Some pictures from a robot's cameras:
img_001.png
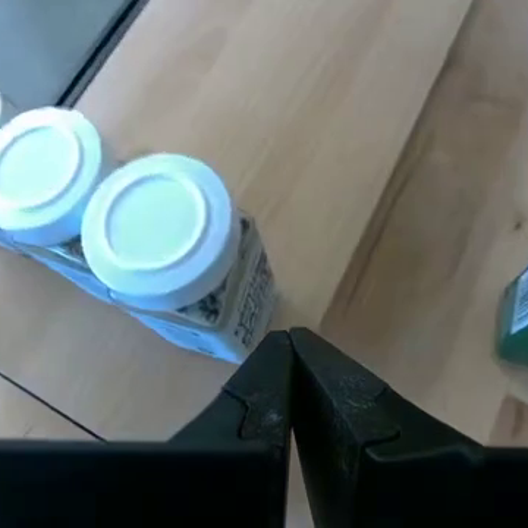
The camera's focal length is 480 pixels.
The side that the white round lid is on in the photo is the left.
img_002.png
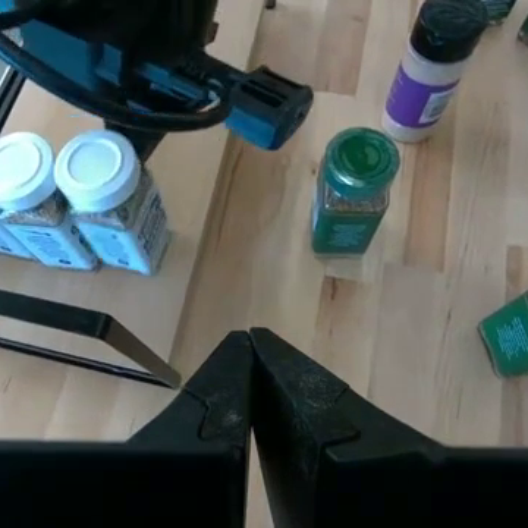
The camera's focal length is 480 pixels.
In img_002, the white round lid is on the left.
